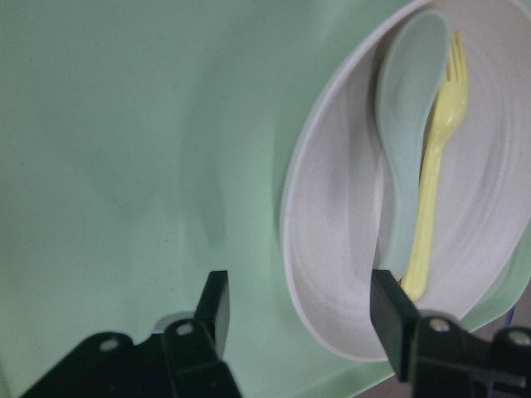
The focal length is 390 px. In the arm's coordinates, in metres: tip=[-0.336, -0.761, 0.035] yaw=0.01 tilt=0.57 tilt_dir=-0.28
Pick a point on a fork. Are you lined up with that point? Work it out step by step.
Fork: at (450, 105)
Going straight down, the gripper lands at: (264, 260)
Error right in the image ≈ 0.101 m
Error up in the image ≈ 0.066 m
Image right, in the arm's axes = (cos(yaw), sin(yaw)) = (cos(0.01), sin(0.01)) = (1.000, 0.010)
Image up, in the arm's axes = (-sin(yaw), cos(yaw)) = (-0.010, 1.000)
Move = error right × image right + error up × image up = 0.101 × (1.000, 0.010) + 0.066 × (-0.010, 1.000) = (0.100, 0.067) m
Target = tip + move = (-0.336, -0.761) + (0.100, 0.067) = (-0.236, -0.694) m
Distance to move = √(0.100² + 0.067²) = 0.120 m
Lined up (within 0.02 m)? 0.120 ≥ 0.02, so no
